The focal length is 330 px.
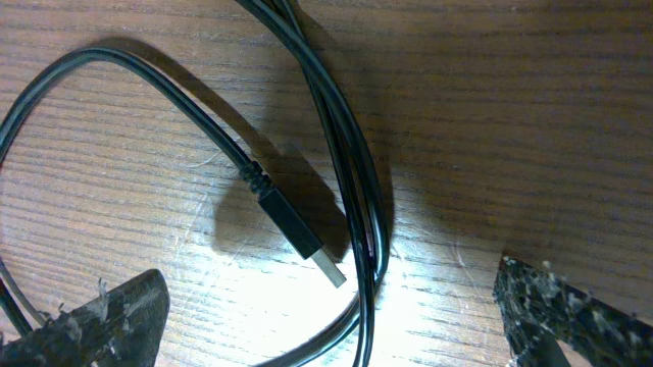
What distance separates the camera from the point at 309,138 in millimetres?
95

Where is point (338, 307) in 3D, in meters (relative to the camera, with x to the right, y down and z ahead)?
(0.005, 0.041, 0.109)

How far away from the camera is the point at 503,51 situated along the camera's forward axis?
0.258ft

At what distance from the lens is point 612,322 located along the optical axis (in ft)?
0.20

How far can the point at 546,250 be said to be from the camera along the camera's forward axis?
0.09 m

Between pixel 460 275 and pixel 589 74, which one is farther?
pixel 460 275

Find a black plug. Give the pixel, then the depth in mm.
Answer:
(295, 228), 98 mm

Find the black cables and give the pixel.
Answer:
(343, 121)

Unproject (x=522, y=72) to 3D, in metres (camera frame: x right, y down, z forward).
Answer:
(0.048, -0.026, 0.079)

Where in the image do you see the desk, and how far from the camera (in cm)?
[510,103], 8.2 cm

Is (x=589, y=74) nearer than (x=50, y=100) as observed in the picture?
Yes

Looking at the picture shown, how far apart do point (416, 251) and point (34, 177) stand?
0.459 feet

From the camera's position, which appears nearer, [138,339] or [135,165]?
[138,339]

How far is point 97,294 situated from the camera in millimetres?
133

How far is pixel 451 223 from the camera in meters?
0.09

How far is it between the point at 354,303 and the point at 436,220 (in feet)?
0.12

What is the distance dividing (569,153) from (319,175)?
0.07 m

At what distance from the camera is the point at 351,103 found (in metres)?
0.09

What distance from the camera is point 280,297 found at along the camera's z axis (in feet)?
0.37

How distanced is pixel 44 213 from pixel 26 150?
2.5 cm
